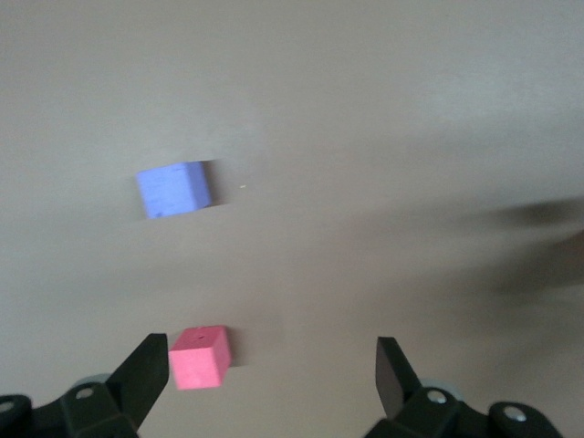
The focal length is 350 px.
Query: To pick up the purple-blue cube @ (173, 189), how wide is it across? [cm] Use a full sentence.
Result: To fit around the purple-blue cube @ (173, 189), the fingers should spread 5.8 centimeters.
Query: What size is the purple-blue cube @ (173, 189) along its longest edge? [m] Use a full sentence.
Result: From one end to the other, the purple-blue cube @ (173, 189) is roughly 0.083 meters.
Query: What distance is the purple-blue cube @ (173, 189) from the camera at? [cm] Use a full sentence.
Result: The distance between the lens and the purple-blue cube @ (173, 189) is 42.1 centimeters.
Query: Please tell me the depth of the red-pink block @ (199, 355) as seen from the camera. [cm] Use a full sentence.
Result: In camera coordinates, the red-pink block @ (199, 355) has a depth of 46.4 centimeters.
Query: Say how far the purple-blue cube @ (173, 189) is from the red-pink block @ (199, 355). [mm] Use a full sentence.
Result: The segment joining the purple-blue cube @ (173, 189) and the red-pink block @ (199, 355) has a length of 220 millimeters.
